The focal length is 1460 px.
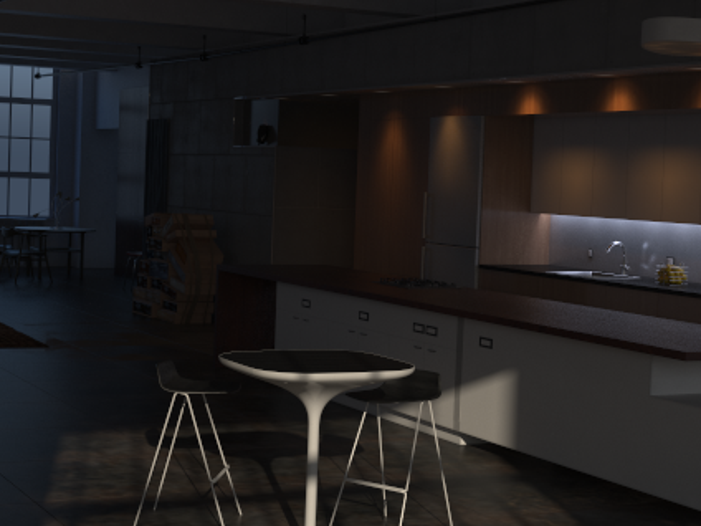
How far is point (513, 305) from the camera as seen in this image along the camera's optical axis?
10.3m

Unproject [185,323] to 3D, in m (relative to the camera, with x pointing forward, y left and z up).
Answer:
(17.49, 1.96, -0.72)

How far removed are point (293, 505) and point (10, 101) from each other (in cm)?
1932

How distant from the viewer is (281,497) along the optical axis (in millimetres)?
8308

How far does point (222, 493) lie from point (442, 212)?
637cm

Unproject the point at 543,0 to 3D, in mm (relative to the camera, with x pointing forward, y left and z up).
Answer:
(11812, -1558, 2122)

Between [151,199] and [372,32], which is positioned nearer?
[372,32]

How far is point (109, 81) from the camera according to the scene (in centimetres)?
2553

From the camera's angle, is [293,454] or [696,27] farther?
[293,454]

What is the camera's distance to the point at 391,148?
15306 mm

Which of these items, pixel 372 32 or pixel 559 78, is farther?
pixel 372 32

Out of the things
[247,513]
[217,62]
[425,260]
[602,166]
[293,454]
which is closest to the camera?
[247,513]

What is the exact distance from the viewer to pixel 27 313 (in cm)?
1798

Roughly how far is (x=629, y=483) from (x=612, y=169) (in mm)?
4972

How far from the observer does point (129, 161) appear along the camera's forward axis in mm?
24447

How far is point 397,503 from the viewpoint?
325 inches

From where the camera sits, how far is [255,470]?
902cm

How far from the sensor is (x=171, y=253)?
17634 mm

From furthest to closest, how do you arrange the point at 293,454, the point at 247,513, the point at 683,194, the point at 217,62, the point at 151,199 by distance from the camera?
the point at 151,199 → the point at 217,62 → the point at 683,194 → the point at 293,454 → the point at 247,513

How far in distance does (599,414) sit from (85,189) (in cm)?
1887

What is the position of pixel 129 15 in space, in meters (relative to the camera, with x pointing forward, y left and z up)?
(16.31, 2.46, 2.75)

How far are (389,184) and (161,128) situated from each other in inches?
223

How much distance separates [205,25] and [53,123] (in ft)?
34.2
